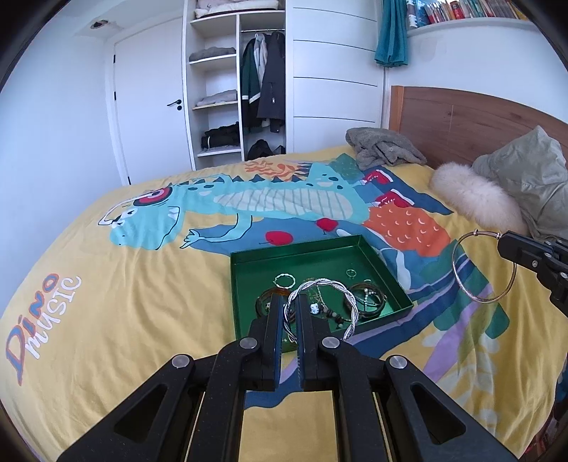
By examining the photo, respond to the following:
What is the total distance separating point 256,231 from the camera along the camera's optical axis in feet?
1.825

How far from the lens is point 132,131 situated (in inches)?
64.39

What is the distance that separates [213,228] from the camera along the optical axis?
0.576 meters

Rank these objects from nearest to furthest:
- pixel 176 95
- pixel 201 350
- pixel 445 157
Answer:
pixel 201 350 < pixel 445 157 < pixel 176 95

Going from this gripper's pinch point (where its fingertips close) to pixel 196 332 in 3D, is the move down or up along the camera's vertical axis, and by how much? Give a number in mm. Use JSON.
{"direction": "down", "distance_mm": 117}

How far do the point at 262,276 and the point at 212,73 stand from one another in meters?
2.018

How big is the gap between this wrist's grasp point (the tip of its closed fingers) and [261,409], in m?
0.220

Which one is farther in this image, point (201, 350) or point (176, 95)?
point (176, 95)

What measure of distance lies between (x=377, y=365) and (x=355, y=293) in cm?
34.1

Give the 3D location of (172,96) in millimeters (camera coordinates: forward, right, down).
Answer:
(1532, -1115, -1393)

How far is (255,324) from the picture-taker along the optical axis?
0.097m

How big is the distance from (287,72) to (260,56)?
0.274 meters

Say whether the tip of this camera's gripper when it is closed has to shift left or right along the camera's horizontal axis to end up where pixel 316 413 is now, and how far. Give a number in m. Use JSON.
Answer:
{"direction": "right", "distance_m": 0.037}

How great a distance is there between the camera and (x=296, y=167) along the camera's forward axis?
1.001 meters

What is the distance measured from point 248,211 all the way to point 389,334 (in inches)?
19.68

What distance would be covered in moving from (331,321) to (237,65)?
1.630 m

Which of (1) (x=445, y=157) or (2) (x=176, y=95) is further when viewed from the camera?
(2) (x=176, y=95)

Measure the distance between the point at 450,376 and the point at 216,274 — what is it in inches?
18.97

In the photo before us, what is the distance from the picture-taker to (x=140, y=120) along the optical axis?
1593 millimetres

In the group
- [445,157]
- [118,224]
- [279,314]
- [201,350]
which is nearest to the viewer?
[279,314]

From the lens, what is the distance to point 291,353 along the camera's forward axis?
303 mm

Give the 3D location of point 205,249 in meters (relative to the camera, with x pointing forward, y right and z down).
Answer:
(0.496, -0.200, 0.017)

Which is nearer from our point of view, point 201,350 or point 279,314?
point 279,314

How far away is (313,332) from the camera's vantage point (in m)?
0.088

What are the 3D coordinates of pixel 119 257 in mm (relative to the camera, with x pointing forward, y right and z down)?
(466, -464, 40)

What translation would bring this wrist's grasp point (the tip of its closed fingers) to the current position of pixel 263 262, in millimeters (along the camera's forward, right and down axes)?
(333, -53, 9)

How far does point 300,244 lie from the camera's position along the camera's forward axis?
0.472m
